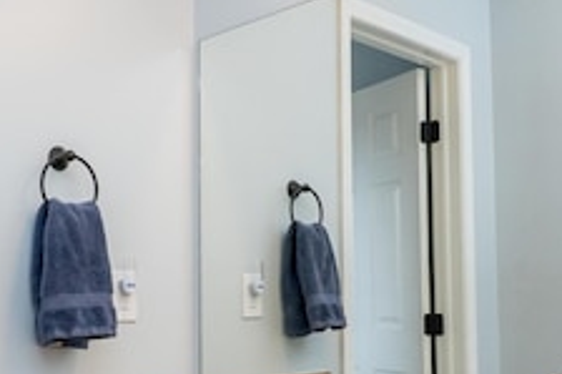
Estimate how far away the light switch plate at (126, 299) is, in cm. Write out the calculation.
Endpoints: (124, 267), (125, 324)
Actual span ≈ 14.0 cm
Apparent span = √((125 - 124)² + (324 - 267)²) = 57 px
Focal length ≈ 800 px
Distance from the camera = focal length × actual span / apparent span = 800 × 14.0 / 57 = 196.5 cm
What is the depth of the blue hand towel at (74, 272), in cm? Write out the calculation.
Endpoints: (65, 201), (78, 347)
Actual span ≈ 32.5 cm
Apparent span = √((78 - 65)² + (347 - 201)²) = 147 px
Distance from the camera = focal length × actual span / apparent span = 800 × 32.5 / 147 = 176.9 cm
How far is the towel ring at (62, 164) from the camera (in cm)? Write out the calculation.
Endpoints: (39, 179), (99, 180)
Actual span ≈ 13.8 cm
Apparent span = √((99 - 39)² + (180 - 179)²) = 60 px
Distance from the camera = focal length × actual span / apparent span = 800 × 13.8 / 60 = 184.0 cm
